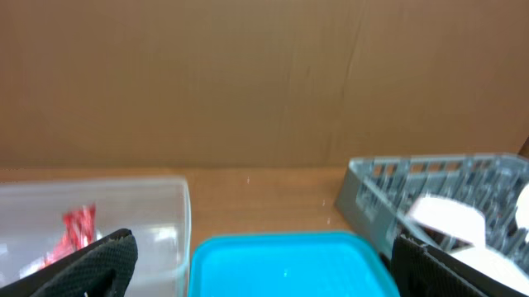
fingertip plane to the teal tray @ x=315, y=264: 243 millimetres.
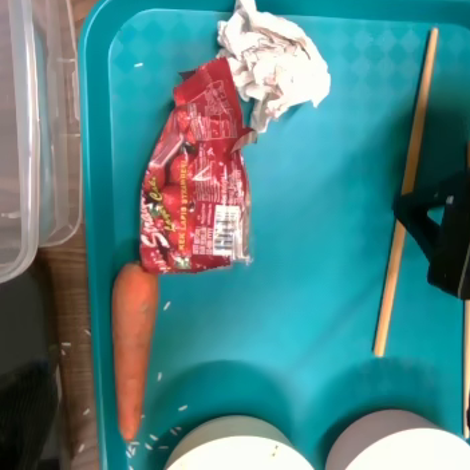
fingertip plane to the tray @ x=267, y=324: 187 millimetres.
